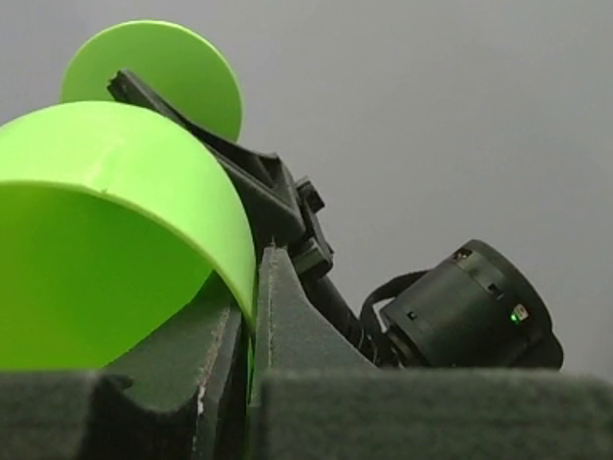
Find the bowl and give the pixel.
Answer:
(42, 242)

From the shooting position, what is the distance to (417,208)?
60.7 centimetres

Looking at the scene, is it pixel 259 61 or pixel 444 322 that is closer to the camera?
pixel 444 322

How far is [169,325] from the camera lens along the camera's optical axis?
0.323 feet

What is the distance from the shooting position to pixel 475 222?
613 mm

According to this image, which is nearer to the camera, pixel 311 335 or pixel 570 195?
pixel 311 335

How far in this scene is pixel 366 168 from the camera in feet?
1.968

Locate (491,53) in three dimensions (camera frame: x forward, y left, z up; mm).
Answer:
(592, -176, 167)

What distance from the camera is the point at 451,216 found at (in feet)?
2.003

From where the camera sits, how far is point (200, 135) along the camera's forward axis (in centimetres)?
24.0

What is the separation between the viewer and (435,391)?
0.112ft

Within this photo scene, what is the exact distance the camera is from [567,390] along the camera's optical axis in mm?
34

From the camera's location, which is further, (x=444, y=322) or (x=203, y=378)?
(x=444, y=322)

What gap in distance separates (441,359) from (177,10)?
0.433 meters

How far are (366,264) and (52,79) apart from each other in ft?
1.133

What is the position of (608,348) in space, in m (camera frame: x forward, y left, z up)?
(0.638, -0.298, -0.116)

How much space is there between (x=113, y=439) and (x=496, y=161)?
60.3 cm
